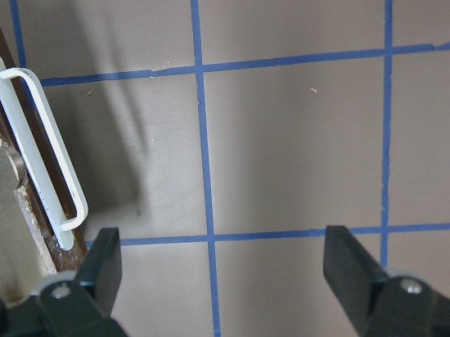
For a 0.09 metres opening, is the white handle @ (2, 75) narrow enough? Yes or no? yes
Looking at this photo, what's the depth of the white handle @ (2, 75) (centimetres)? around 35.5 centimetres
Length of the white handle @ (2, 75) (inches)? around 6.4 inches
